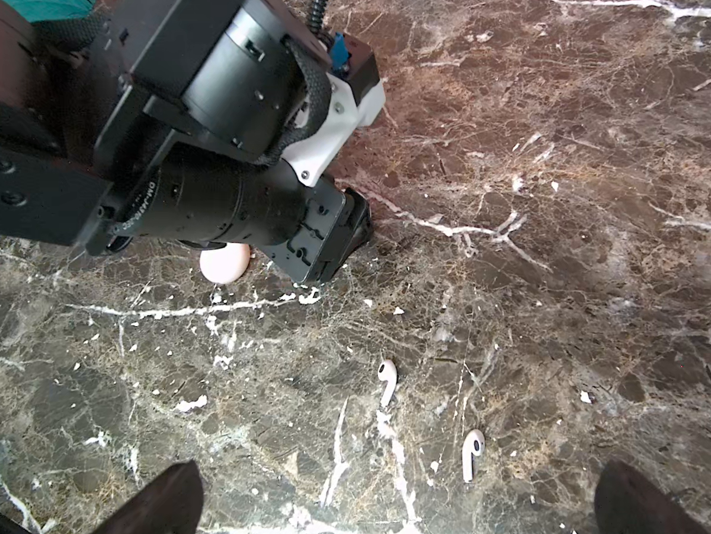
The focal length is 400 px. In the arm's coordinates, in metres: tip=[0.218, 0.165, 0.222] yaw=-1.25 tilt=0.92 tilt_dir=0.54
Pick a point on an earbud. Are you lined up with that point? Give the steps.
Earbud: at (473, 442)
Going straight down, the gripper lands at: (474, 460)
Error right in the picture ≈ 0.000 m
Error up in the picture ≈ 0.012 m
Picture right, in the arm's axes = (cos(yaw), sin(yaw)) = (cos(-1.25), sin(-1.25)) = (0.315, -0.949)
Picture up, in the arm's axes = (-sin(yaw), cos(yaw)) = (0.949, 0.315)
Move = error right × picture right + error up × picture up = 0.000 × (0.315, -0.949) + 0.012 × (0.949, 0.315) = (0.011, 0.004) m
Goal = tip + move = (0.218, 0.165) + (0.011, 0.004) = (0.229, 0.169) m
Length of the move = √(0.011² + 0.004²) = 0.012 m
Lined up (within 0.02 m)? 0.012 < 0.02, so yes
